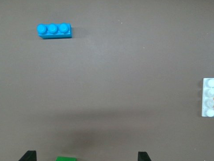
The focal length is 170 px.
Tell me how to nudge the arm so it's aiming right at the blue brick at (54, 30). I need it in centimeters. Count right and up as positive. [-11.6, +20.2]
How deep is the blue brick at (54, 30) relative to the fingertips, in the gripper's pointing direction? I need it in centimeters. 33.7
